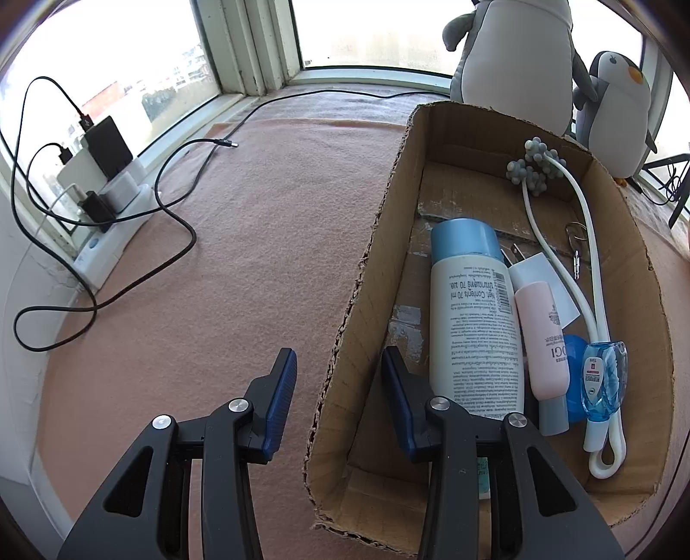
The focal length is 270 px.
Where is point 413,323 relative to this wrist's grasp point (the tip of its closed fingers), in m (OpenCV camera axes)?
(0.040, -0.015, 0.009)

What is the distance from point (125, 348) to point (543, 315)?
263 mm

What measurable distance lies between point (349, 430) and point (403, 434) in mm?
31

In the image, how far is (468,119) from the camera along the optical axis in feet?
0.554

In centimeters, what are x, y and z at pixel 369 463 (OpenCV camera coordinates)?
(1.4, 8.3, 10.5)

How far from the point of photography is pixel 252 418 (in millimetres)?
76

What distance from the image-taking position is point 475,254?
0.393ft

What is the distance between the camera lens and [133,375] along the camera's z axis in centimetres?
13.9

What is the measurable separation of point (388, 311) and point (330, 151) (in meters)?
0.183

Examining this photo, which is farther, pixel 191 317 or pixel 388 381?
pixel 191 317

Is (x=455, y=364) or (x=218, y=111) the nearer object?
(x=455, y=364)

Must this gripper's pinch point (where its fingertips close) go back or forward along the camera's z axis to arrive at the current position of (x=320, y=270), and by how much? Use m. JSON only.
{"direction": "forward", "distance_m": 0.037}

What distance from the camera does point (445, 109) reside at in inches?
6.64

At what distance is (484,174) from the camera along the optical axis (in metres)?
0.198

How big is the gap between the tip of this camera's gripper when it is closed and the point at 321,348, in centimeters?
1.5

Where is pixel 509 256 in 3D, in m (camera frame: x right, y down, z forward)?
(0.114, -0.021, 0.152)

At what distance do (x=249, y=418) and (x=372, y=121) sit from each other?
1.014ft

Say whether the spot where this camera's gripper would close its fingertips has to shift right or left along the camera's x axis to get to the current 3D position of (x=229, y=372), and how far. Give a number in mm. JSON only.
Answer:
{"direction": "left", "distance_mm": 63}

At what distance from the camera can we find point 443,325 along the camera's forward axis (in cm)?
11.2

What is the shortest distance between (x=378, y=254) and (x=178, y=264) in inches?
6.51

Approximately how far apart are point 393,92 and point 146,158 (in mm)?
378

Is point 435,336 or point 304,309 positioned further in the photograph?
point 304,309

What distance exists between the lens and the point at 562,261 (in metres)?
0.146

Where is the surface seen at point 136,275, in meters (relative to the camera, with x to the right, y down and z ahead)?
(-0.180, -0.011, 0.184)

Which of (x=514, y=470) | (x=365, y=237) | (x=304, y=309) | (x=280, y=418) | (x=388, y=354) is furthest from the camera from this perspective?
(x=365, y=237)

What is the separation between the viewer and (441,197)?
0.599ft

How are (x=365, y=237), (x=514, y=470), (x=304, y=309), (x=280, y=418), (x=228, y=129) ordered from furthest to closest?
(x=228, y=129), (x=365, y=237), (x=304, y=309), (x=280, y=418), (x=514, y=470)
